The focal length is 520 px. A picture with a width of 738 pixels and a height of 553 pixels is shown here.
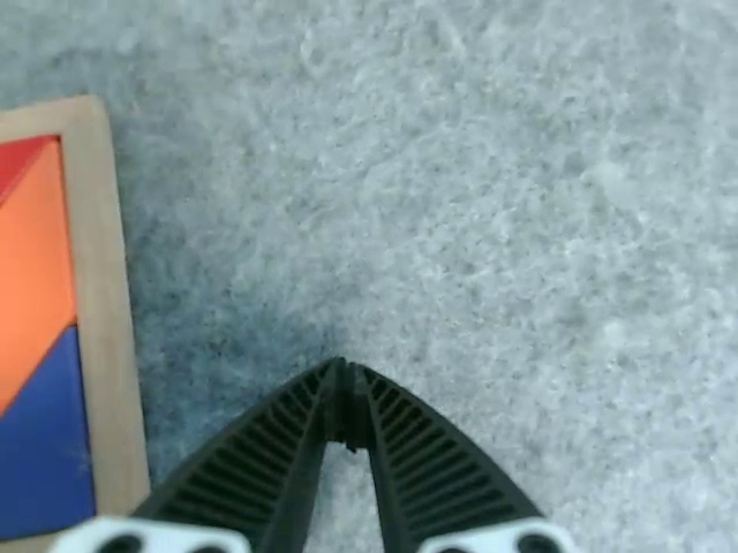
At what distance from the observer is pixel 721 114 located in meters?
0.146

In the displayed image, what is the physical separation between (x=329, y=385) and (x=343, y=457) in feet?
0.097

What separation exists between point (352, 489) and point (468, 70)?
0.392 feet

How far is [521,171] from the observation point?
14.5cm

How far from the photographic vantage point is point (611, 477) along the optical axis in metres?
0.132

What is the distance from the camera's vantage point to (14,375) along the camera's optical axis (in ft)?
0.428

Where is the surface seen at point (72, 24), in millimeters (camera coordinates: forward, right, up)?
(156, -94, 76)

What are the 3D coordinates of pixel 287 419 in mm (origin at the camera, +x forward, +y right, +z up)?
(103, -19, -28)

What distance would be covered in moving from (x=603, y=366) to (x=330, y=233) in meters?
0.081

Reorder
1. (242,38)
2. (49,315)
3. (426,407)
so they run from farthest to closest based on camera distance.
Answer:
(242,38) → (49,315) → (426,407)

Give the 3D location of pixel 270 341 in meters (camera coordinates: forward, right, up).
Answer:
(0.140, -0.030, -0.017)

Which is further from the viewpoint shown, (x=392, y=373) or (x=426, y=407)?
(x=392, y=373)

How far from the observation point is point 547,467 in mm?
133

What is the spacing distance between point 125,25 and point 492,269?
0.427 feet

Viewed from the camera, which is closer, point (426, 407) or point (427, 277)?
point (426, 407)

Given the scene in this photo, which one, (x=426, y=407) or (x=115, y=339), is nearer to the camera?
(x=426, y=407)

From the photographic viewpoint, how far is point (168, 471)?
5.34 inches

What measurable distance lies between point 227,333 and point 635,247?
0.369ft

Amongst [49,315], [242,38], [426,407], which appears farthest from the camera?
[242,38]

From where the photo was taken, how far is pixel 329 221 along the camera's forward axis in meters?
0.144

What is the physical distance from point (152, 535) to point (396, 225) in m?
0.094

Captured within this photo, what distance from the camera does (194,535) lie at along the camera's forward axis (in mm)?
74

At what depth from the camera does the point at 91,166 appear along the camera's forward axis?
14.0 cm
